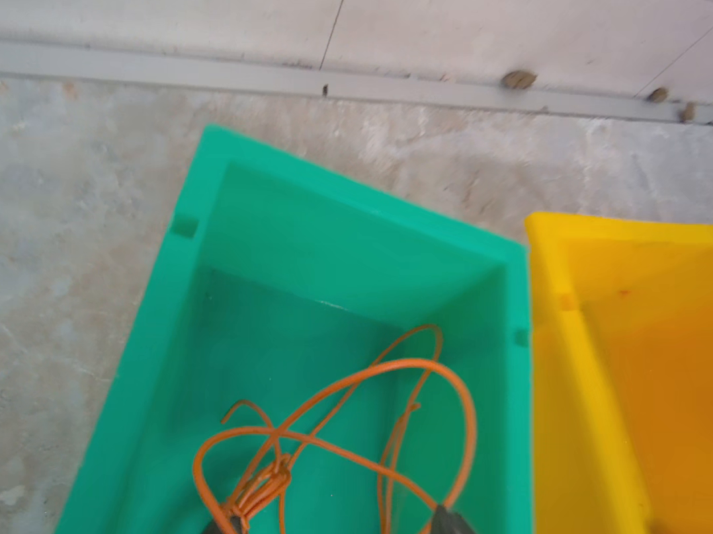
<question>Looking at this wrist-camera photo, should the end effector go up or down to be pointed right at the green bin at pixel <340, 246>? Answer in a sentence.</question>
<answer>Aiming the end effector at the green bin at pixel <340, 246> requires, in the camera image, a move up.</answer>
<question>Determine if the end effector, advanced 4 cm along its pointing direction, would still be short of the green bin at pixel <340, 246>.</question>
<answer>yes</answer>
